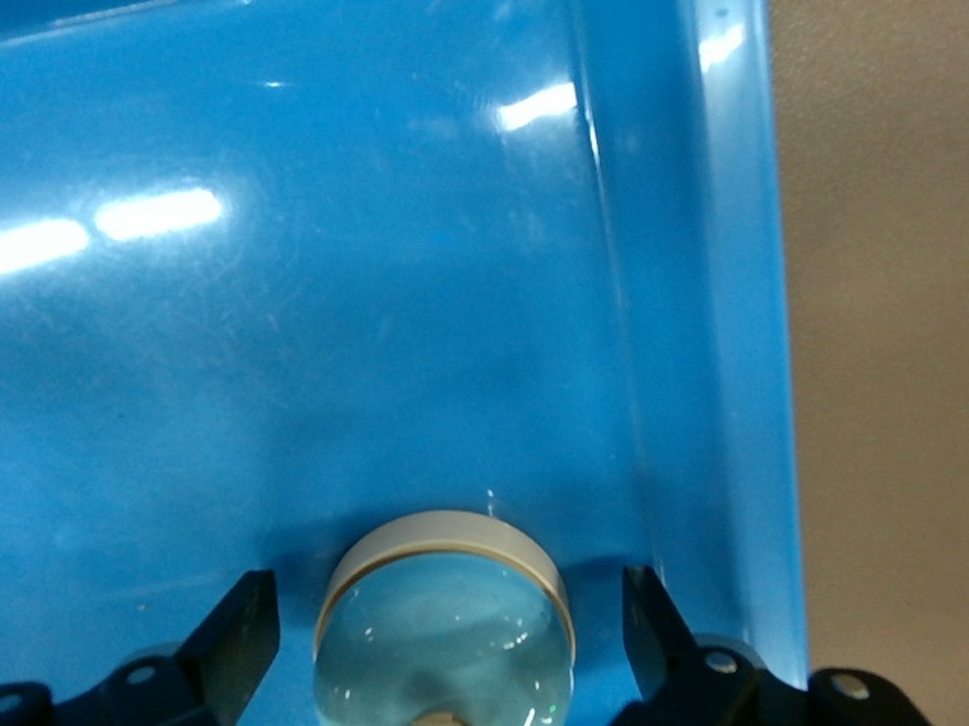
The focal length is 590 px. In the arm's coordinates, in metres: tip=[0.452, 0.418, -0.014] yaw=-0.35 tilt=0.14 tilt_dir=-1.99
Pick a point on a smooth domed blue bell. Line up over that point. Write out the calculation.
Smooth domed blue bell: at (444, 628)
Where the gripper would land: (449, 578)
Offset right in the picture ≈ 0.001 m
Offset up in the picture ≈ 0.014 m (measured in the arm's xy plane; from this camera angle, the point appears below the landing spot)
Picture right, in the arm's axes = (cos(yaw), sin(yaw)) = (cos(-0.35), sin(-0.35)) = (0.939, -0.343)
Picture up, in the arm's axes = (-sin(yaw), cos(yaw)) = (0.343, 0.939)
Move = offset right · picture right + offset up · picture up = 0.001 · (0.939, -0.343) + 0.014 · (0.343, 0.939) = (0.006, 0.013) m
Goal = tip + move = (0.452, 0.418) + (0.006, 0.013) = (0.458, 0.431) m
Distance to move = √(0.006² + 0.013²) = 0.014 m
Lined up to begin with (within 0.02 m)? 0.014 < 0.02, so yes
